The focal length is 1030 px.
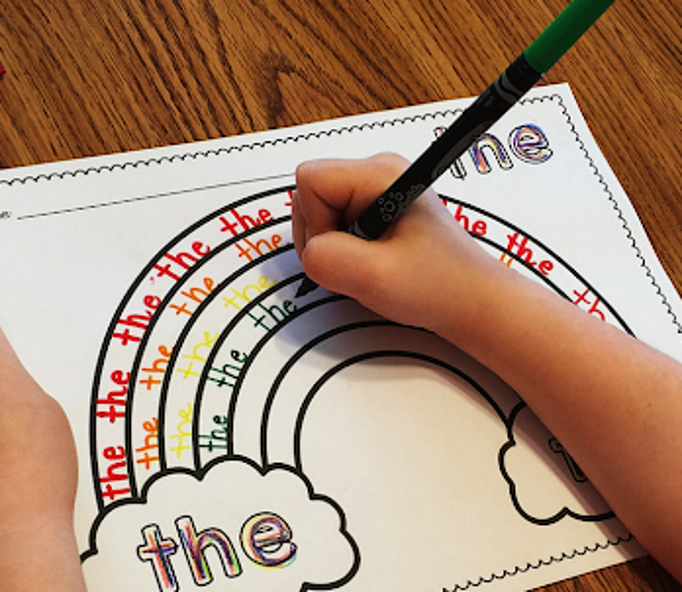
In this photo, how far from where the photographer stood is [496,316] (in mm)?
596

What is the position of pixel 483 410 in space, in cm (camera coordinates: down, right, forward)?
(7, 8, 60)

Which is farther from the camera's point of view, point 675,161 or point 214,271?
point 675,161

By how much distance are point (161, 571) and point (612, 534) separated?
0.82 ft

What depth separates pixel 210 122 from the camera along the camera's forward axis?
0.65 meters

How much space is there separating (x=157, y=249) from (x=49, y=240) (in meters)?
0.06

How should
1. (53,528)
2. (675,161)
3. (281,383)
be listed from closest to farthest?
(53,528), (281,383), (675,161)

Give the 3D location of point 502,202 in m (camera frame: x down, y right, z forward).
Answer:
(-0.06, 0.10, 0.68)

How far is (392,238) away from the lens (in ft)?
1.95

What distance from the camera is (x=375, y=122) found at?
2.22ft

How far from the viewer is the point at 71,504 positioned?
0.51m

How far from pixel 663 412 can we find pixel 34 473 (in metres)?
0.34

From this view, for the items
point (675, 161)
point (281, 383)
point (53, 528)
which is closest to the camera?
point (53, 528)

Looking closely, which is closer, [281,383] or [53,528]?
[53,528]

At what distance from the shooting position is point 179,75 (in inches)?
25.9

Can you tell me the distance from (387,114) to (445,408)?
0.67ft

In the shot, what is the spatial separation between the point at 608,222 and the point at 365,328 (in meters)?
0.19

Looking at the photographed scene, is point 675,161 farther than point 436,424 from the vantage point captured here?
Yes

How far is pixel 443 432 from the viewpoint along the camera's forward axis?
586 millimetres

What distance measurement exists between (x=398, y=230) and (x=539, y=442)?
146 mm

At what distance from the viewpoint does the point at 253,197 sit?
0.63 m

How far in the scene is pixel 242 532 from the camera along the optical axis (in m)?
0.53

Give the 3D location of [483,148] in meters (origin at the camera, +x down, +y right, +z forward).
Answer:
(-0.10, 0.09, 0.70)
